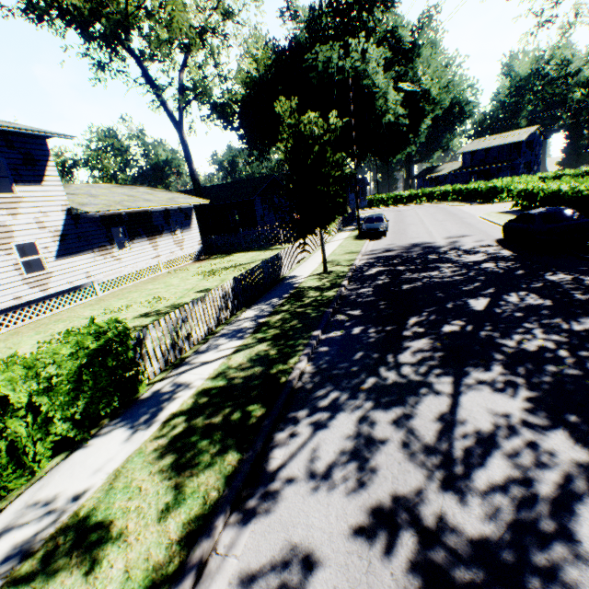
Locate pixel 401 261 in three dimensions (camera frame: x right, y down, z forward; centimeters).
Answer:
(540, -165, 1484)

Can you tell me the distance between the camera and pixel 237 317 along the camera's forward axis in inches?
402

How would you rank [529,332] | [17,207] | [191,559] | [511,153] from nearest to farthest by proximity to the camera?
[191,559] → [529,332] → [17,207] → [511,153]

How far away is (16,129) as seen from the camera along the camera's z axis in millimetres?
12102

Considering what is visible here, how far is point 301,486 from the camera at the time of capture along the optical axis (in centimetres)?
401

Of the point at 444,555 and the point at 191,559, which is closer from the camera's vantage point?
the point at 444,555

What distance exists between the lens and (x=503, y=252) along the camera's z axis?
1384 centimetres

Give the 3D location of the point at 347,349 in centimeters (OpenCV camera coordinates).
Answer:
(132, 137, 735)

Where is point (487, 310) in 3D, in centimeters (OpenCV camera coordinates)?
(541, 45, 827)

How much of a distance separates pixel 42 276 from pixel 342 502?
54.3ft

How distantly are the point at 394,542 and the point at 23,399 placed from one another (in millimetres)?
5447

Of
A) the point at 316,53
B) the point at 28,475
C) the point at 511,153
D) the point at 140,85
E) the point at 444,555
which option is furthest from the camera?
the point at 511,153

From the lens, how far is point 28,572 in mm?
3346

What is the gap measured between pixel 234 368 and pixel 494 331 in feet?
20.8

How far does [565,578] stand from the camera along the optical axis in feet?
9.01

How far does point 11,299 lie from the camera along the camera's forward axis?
12.8m

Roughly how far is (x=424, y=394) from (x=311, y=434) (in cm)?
222

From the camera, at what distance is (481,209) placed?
101 feet

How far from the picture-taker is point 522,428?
4.39 m

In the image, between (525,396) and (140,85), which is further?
(140,85)

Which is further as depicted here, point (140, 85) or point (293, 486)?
point (140, 85)

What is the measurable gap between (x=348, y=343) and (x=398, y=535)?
14.9ft

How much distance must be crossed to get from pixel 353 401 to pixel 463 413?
179cm
